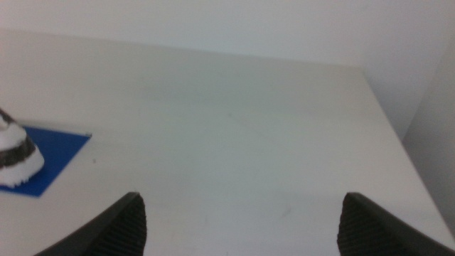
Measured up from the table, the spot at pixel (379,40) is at 5.5 centimeters.
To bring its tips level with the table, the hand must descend 14.8 centimeters.
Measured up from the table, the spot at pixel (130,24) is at 3.4 centimeters.
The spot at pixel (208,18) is 6.0 centimeters above the table.
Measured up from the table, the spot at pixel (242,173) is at 0.0 centimeters.
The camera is 24.1 centimeters above the table.
